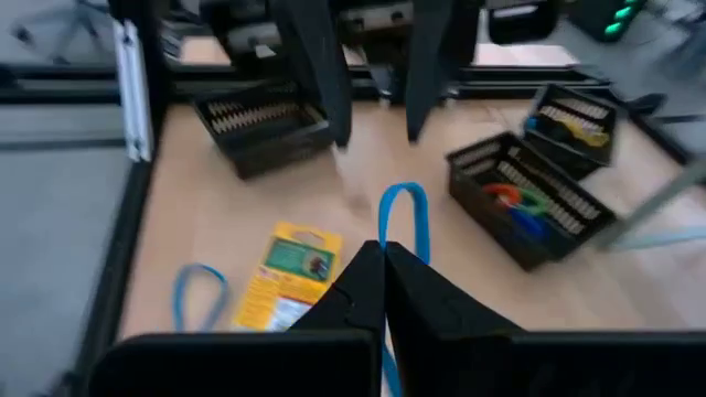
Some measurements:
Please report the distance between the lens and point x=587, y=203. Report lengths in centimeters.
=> 38.0 cm
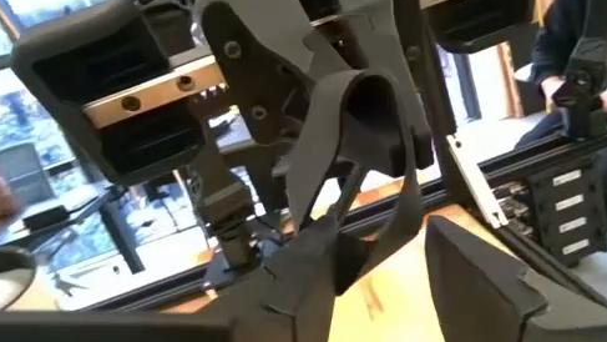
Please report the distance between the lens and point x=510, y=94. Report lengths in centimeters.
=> 295.4 cm
